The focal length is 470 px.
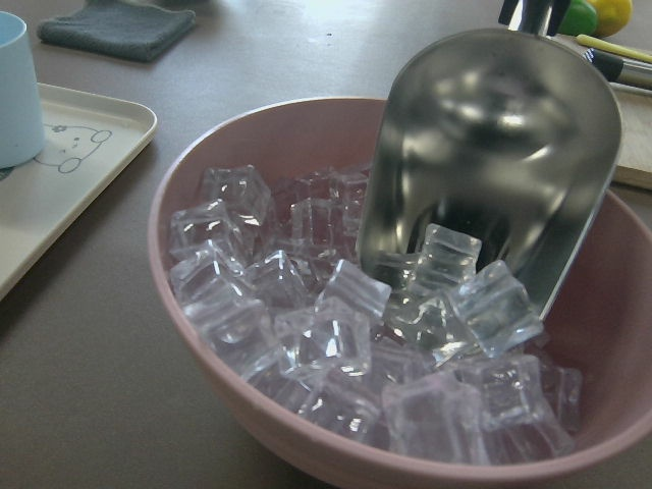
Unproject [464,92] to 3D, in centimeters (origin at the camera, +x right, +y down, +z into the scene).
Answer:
(6.0, -6.8, 20.8)

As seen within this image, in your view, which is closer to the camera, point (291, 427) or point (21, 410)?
point (291, 427)

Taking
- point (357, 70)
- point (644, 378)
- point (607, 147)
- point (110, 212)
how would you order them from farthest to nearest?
point (357, 70) > point (110, 212) > point (607, 147) > point (644, 378)

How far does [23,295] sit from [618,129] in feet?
0.986

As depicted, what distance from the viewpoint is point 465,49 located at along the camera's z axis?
21.1 centimetres

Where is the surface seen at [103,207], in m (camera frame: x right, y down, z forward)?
(-0.147, -0.026, 0.313)

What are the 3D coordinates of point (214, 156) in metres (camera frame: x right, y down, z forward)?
(-0.050, -0.041, 0.213)

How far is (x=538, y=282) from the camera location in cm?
19.8

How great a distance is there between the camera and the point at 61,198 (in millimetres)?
311

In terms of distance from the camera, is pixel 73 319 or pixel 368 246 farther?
pixel 73 319

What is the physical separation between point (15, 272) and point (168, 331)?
88 mm

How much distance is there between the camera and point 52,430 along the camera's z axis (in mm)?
207

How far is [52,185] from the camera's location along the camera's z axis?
1.044 feet

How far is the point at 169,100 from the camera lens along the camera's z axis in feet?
1.383

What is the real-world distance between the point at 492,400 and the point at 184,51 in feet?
1.553

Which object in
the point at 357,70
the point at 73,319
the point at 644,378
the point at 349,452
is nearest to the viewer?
the point at 349,452

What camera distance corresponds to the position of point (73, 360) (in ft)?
0.762

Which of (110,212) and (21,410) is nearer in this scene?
(21,410)

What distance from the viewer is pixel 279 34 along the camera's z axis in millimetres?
561

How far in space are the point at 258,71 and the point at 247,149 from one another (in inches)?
11.29

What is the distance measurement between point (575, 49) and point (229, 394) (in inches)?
25.05

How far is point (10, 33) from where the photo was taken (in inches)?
12.16

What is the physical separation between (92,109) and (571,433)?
0.399 meters
